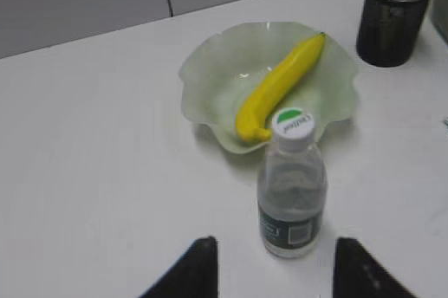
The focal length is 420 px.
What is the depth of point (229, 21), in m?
0.638
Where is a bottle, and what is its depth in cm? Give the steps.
Location: (290, 191)
Edge pixels: (257, 180), (326, 184)
Size in pixels = sqrt((326 - 257)^2 + (184 - 180)^2) = 69 px
True size ≈ 5.5 cm
Depth = focal length * true size / size in pixels = 420 * 5.5 / 69 = 33.5 cm
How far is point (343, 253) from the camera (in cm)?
10.7
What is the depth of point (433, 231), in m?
0.424
